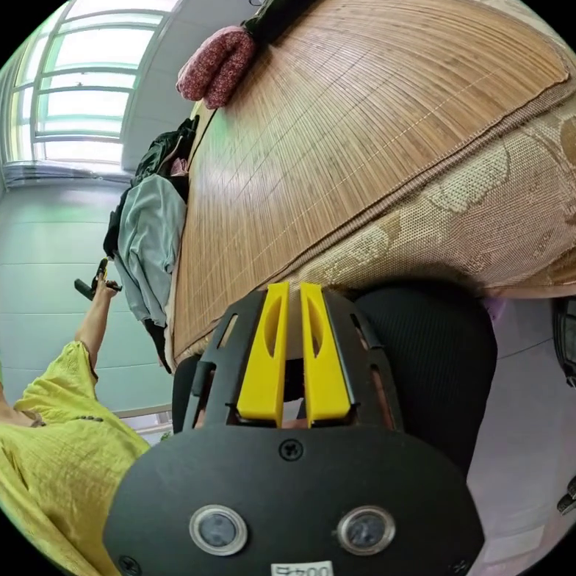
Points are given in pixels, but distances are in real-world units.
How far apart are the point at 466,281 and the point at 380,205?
0.282ft

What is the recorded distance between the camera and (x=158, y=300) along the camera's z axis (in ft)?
2.83

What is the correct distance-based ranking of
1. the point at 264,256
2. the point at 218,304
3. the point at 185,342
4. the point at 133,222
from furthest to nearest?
1. the point at 133,222
2. the point at 185,342
3. the point at 218,304
4. the point at 264,256

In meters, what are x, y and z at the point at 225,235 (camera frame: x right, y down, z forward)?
(-0.116, -0.097, 0.362)

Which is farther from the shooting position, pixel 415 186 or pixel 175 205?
pixel 175 205

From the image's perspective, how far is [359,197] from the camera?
0.15 meters

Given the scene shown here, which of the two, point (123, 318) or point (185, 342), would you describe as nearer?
point (185, 342)

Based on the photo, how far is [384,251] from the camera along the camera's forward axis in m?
0.14

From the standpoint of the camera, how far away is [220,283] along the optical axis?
363mm

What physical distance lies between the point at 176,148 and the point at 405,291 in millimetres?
1154

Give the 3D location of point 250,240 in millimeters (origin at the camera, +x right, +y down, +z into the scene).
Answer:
(-53, -67, 283)

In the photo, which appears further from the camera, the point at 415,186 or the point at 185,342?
the point at 185,342

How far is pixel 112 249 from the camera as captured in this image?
81.5 cm

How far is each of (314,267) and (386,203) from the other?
0.08 m

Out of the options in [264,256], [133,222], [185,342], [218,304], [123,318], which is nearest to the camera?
[264,256]

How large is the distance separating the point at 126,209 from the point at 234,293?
0.97 meters

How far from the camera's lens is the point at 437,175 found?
0.10 meters

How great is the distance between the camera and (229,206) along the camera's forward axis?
36.0cm

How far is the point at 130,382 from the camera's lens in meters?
1.59

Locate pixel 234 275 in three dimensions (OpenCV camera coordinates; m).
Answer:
(-0.085, -0.019, 0.317)

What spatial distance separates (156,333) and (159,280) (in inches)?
14.36

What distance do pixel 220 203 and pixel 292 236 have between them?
0.897ft

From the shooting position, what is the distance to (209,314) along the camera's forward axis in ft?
1.36
